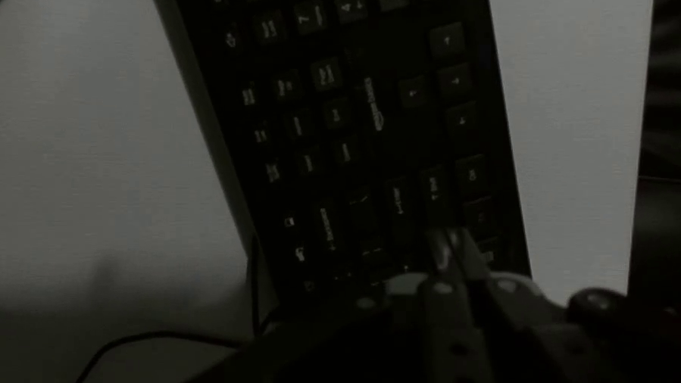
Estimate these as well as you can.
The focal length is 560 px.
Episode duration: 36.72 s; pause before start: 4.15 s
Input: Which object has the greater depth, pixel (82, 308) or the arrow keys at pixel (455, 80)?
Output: pixel (82, 308)
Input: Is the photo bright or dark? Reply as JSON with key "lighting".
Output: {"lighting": "dark"}
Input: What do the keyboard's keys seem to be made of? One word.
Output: Plastic
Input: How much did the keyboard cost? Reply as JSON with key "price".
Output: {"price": "can't tell from the photo"}
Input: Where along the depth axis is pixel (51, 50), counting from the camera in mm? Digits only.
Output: 278
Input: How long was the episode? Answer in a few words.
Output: 36.72 seconds
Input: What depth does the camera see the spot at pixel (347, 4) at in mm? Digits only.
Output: 251
